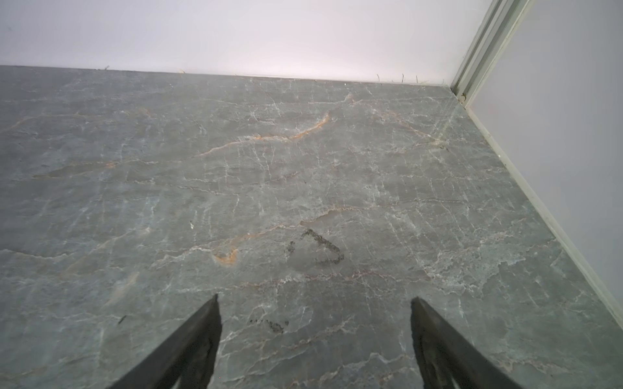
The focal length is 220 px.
I need to know which is nearer the camera, the spot at pixel x=492, y=239 or the spot at pixel x=273, y=23. Format: JSON
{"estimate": "spot at pixel x=492, y=239"}
Can you tell me which is farther away, the spot at pixel x=343, y=304 or the spot at pixel x=539, y=71? Format: JSON
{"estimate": "spot at pixel x=539, y=71"}
Compute the depth of the spot at pixel x=316, y=120 in camera coordinates. Use centimeters. Format: JSON
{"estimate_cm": 30.7}
Determine the distance from the spot at pixel x=316, y=120 to the spot at pixel x=492, y=239. Use centimeters. Format: JSON
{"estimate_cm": 23.5}
Camera distance of the spot at pixel x=423, y=284 (centimeters)? Format: JSON
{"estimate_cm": 17.8}
Please tell me the depth of the spot at pixel x=238, y=302 as seen from the camera. Use centimeters. Format: JSON
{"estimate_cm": 16.5}
What's the 3D distance the spot at pixel x=423, y=284 to the spot at pixel x=343, y=304 (centimeters)? Format: JSON
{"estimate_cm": 6.9}
